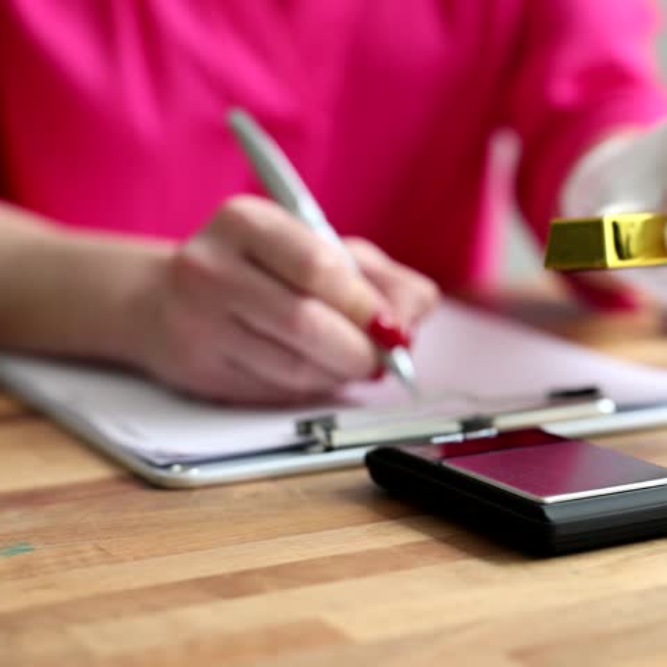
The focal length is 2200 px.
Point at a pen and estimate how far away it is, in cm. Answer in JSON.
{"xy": [318, 223], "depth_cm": 86.3}
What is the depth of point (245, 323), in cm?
83.1
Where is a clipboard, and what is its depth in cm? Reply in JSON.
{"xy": [380, 409], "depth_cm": 78.3}
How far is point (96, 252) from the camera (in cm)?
90.2
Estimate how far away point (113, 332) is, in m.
0.88
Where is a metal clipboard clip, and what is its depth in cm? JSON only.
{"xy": [449, 418], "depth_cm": 77.2}
